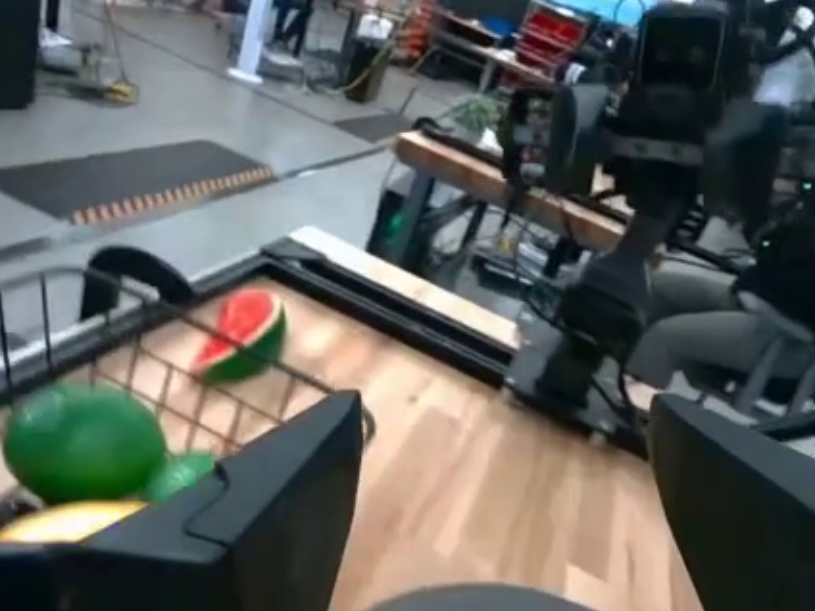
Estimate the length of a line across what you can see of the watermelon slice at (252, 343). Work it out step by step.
True size ~ 6.4 cm
Edge pixels: (218, 326), (280, 357)
Apparent size = sqrt((280 - 218)**2 + (357 - 326)**2) = 69 px
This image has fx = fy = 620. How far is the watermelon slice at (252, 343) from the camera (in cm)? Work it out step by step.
Distance = focal length * true size / apparent size = 620 * 6.4 / 69 = 57.5 cm
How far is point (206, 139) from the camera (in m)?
3.722
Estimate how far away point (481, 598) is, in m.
0.433
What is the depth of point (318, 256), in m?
0.774
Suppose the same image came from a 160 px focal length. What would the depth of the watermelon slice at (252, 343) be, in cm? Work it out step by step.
Distance = focal length * true size / apparent size = 160 * 6.4 / 69 = 14.8 cm
